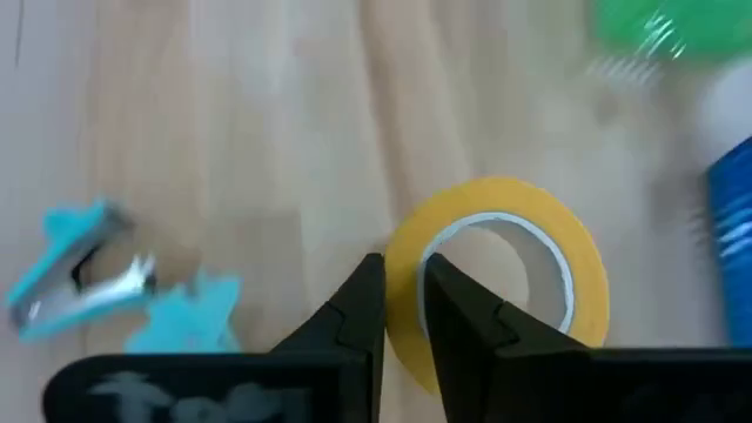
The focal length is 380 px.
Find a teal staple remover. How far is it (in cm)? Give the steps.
Pixel: (53, 300)
Opposite edges: (54, 209), (92, 319)
Span in the image = √((92 − 54)² + (319 − 209)²) = 116 px
Actual span ≈ 4.5 cm
Distance = focal length × actual span / span in the image = 380 × 4.5 / 116 = 14.7 cm
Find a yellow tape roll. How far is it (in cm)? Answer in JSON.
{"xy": [487, 195], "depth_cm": 11.2}
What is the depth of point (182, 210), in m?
0.171
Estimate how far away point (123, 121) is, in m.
0.179
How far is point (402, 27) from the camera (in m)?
0.212
